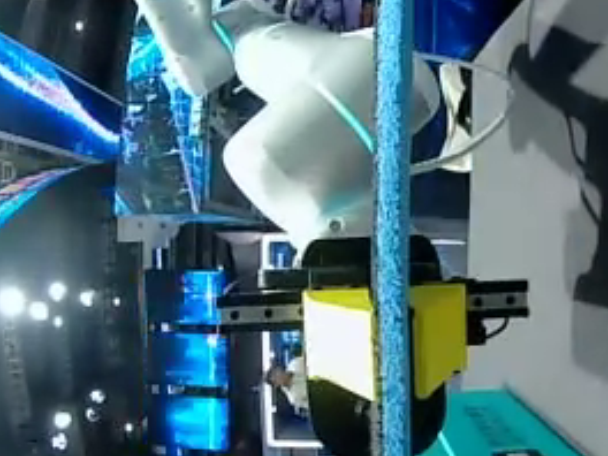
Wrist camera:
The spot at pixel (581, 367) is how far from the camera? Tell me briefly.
43.6 centimeters, roughly.
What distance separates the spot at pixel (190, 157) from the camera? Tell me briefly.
239.2 centimeters or so.
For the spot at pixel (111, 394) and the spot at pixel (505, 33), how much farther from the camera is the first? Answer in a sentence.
I'd say 570.7 centimeters.
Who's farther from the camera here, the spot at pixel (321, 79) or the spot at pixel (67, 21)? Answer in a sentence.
The spot at pixel (67, 21) is farther.
